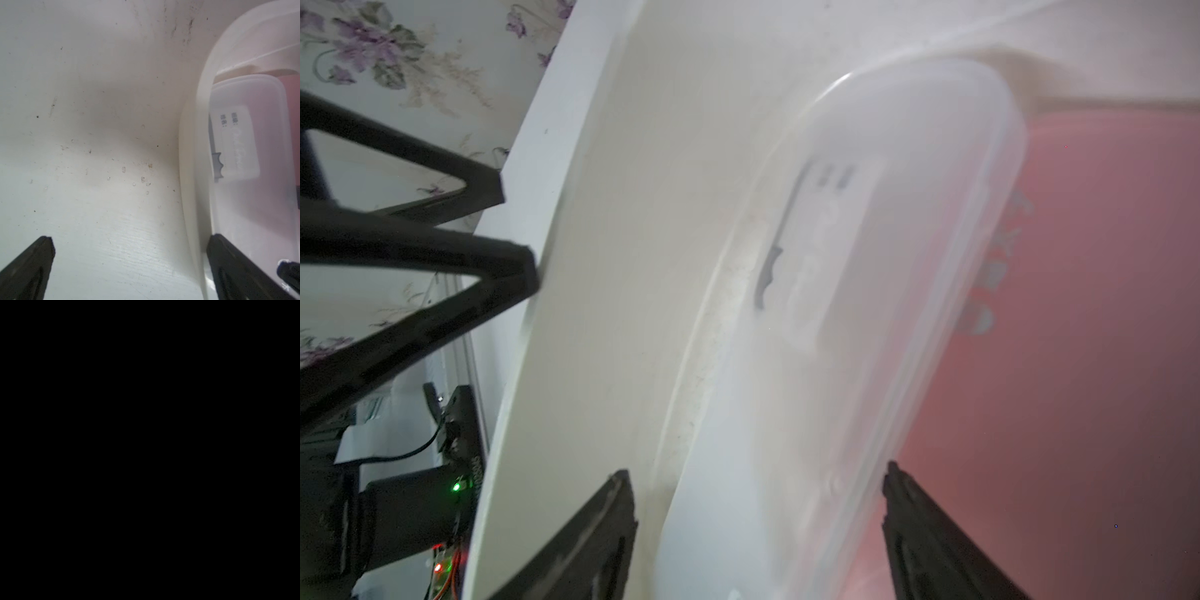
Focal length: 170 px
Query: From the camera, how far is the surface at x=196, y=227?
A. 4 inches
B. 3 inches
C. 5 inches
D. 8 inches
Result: A.
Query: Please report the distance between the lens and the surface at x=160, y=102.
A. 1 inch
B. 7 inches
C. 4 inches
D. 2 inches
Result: B.
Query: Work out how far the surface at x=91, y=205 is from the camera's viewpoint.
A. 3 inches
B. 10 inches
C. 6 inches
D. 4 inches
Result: C.
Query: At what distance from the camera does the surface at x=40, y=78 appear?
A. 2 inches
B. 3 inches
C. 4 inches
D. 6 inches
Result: D.
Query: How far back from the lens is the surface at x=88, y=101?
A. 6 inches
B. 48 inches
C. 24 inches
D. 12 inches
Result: A.
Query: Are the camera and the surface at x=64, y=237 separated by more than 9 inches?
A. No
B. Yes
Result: A.
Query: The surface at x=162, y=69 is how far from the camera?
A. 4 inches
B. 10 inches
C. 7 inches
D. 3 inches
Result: C.
